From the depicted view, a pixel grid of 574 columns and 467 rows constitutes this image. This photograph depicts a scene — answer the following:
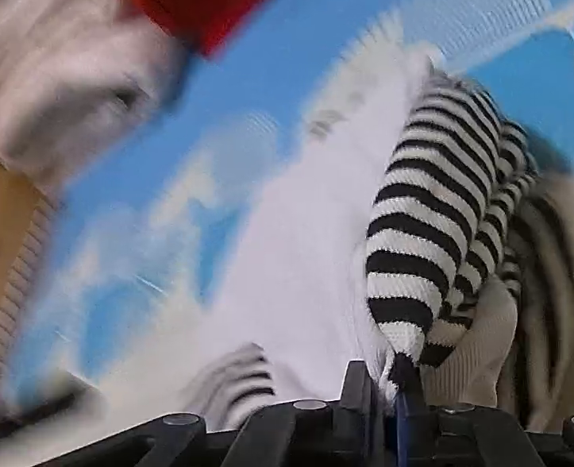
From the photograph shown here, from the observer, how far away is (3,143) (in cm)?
123.8

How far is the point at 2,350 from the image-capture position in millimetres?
1211

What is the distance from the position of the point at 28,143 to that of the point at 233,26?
0.57 metres

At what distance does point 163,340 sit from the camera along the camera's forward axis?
2.026ft

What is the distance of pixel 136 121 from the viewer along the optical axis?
1.09 m

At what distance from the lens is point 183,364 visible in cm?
55.9

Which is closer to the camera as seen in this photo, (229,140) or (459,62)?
(459,62)

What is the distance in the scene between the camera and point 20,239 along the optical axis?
1352 millimetres

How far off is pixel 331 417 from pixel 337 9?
68.4 cm

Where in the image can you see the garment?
(296,247)

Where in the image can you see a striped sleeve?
(431, 215)

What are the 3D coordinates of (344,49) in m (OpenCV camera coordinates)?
(0.060, -0.203, 0.632)

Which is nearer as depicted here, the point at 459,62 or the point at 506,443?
the point at 506,443

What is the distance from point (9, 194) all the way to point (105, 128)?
0.42 m

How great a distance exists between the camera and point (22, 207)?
1380 millimetres

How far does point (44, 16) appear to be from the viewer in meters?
1.03

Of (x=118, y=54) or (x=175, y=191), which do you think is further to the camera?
(x=118, y=54)

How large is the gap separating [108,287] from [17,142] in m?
0.59

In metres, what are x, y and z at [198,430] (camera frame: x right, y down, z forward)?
(-0.015, 0.031, 0.090)
